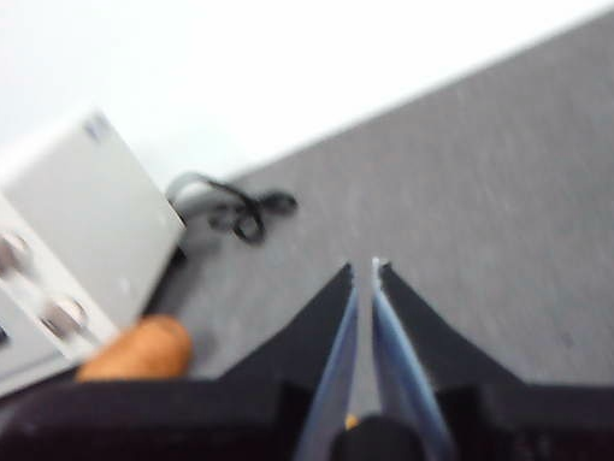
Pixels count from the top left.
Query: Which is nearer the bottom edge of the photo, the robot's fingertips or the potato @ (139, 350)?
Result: The potato @ (139, 350)
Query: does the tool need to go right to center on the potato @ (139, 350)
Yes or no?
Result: No
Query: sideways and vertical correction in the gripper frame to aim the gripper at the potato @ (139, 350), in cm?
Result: left 18.5; down 22.1
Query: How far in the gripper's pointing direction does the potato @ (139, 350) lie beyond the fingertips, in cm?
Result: 24.1
